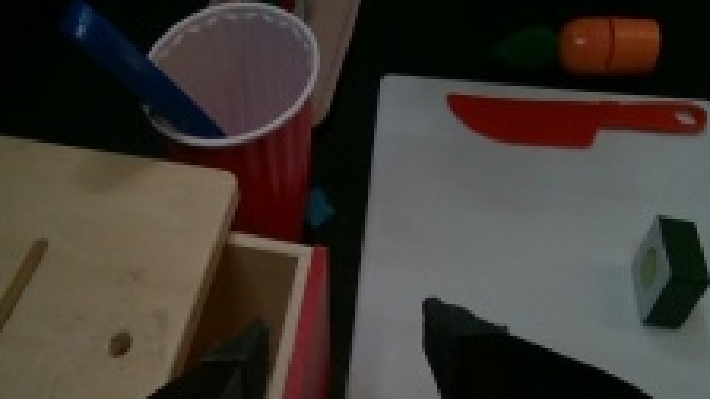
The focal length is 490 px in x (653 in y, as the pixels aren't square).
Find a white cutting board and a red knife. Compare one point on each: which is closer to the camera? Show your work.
White cutting board: at (537, 242), depth ≈ 30.9 cm
Red knife: at (575, 125), depth ≈ 35.8 cm
Comparison: 30.9 < 35.8
Closer: white cutting board
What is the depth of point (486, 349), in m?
0.108
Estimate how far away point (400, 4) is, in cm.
44.8
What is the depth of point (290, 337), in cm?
17.4
